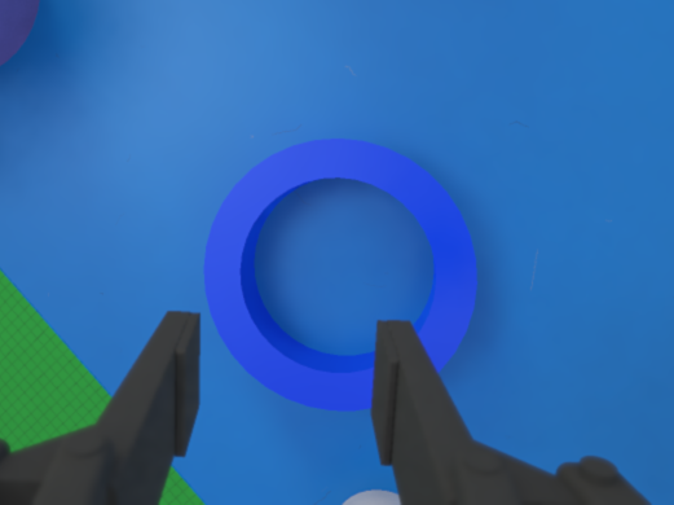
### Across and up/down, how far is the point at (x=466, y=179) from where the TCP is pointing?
2.8 inches right / 0.6 inches up

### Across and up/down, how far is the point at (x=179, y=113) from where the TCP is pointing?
2.0 inches left / 1.6 inches up

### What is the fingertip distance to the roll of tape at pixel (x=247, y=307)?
4.9 inches

